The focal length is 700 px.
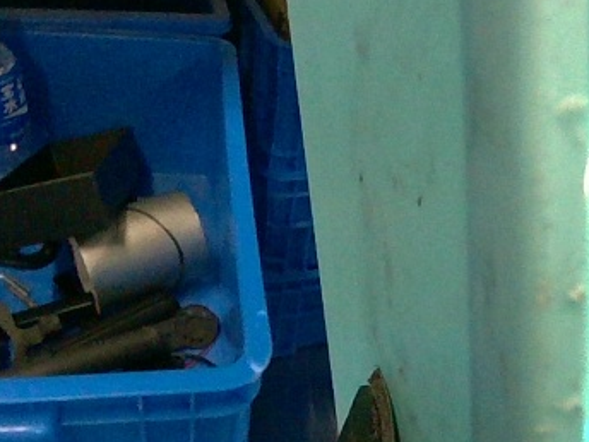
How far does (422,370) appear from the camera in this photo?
0.07m

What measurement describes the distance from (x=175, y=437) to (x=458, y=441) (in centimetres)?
35.5

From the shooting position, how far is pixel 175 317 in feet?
1.80

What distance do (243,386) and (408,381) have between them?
0.983 ft

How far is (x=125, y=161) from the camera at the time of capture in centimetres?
62.4

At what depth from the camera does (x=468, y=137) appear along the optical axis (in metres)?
0.06

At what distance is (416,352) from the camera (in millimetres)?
76

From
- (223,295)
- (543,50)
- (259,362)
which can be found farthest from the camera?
(223,295)

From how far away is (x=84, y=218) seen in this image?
556 millimetres

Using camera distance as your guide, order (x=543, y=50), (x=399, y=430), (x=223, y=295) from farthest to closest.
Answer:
(x=223, y=295)
(x=399, y=430)
(x=543, y=50)

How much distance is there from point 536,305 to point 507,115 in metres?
0.01

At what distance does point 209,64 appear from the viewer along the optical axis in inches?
27.23

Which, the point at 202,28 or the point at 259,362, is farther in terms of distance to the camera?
the point at 202,28

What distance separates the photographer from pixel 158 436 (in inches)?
15.40

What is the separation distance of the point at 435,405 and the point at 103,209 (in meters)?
0.51

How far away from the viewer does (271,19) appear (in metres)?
0.75

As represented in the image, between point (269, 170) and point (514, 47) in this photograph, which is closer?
point (514, 47)

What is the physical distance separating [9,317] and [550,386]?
54.6 centimetres

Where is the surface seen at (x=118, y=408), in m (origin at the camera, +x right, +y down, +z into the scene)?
(-0.092, 0.099, 0.366)

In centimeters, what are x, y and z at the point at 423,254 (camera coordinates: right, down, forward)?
(1.3, 0.3, 7.0)

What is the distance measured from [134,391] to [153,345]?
0.17 m

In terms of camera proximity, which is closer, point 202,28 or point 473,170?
point 473,170

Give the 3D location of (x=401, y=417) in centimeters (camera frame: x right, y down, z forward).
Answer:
(1.3, 2.4, 8.4)
